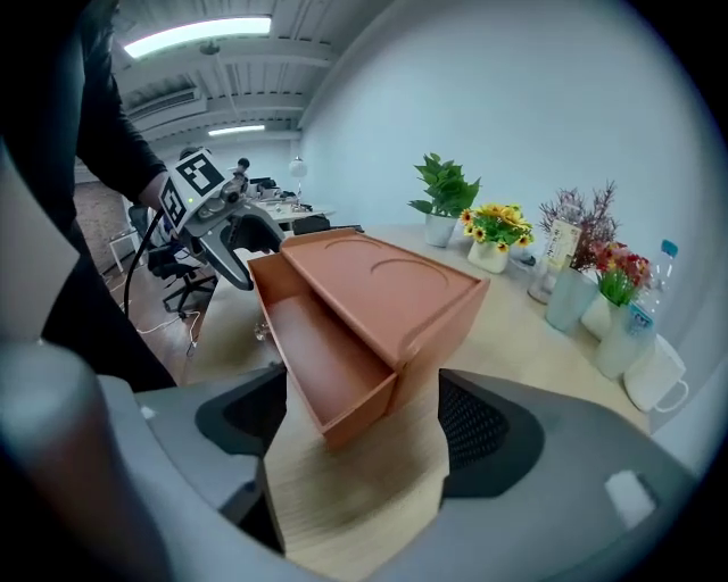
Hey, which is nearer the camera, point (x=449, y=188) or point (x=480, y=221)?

point (x=480, y=221)

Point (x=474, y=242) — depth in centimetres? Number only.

40

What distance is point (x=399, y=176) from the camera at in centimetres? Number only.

115

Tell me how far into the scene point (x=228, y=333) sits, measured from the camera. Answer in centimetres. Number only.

18

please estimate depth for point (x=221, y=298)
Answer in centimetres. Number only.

24

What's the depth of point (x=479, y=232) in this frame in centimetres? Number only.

35

